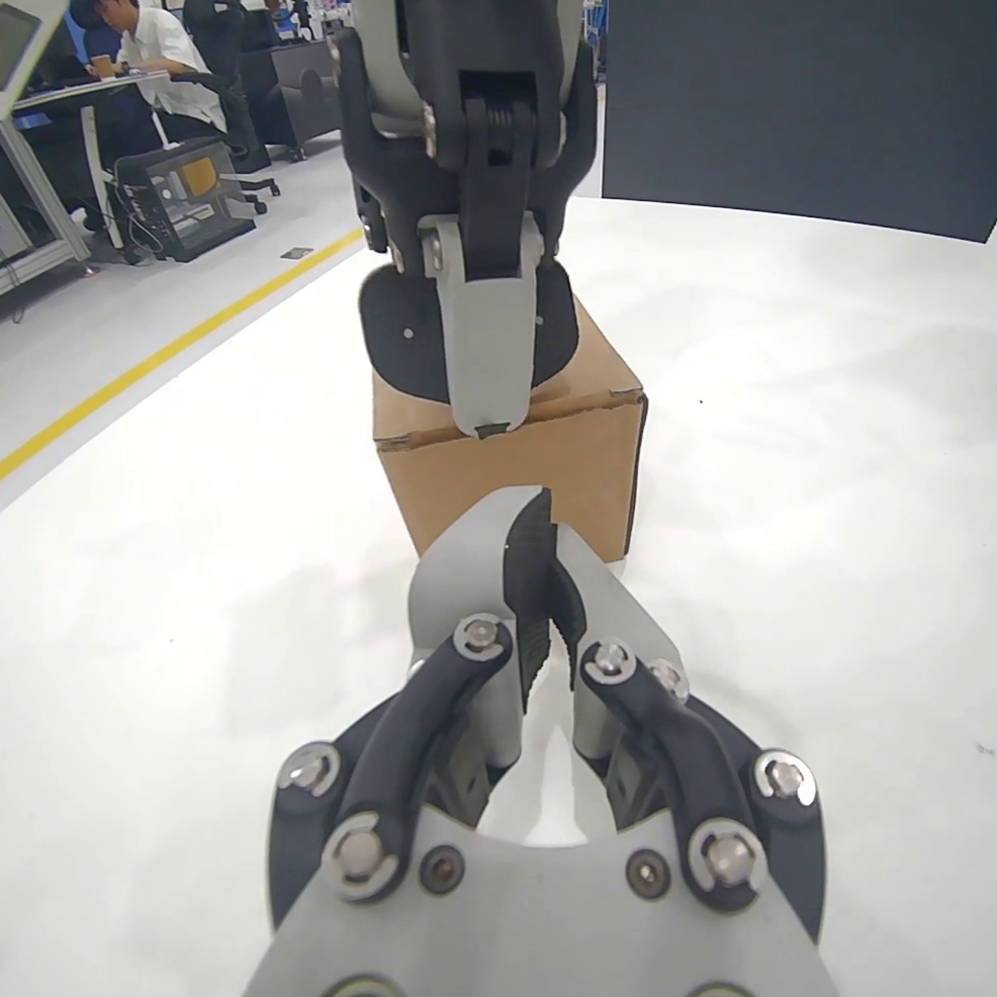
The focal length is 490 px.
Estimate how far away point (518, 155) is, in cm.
8.9
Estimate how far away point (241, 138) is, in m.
2.696
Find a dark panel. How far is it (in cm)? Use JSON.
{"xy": [822, 106], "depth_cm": 76.0}
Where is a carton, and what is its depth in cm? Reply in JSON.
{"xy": [585, 478], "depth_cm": 17.2}
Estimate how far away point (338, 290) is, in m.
0.395
